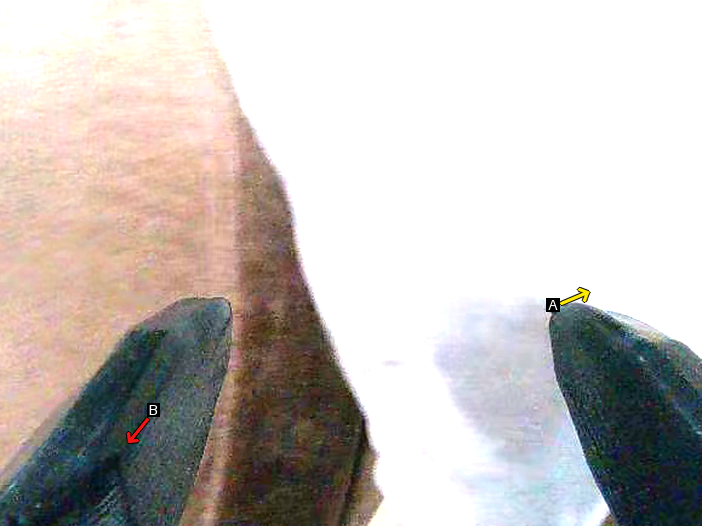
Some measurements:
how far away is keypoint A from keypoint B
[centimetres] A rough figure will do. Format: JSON {"value_cm": 11}
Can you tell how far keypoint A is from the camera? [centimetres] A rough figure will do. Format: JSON {"value_cm": 12}
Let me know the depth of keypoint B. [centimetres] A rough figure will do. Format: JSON {"value_cm": 6}
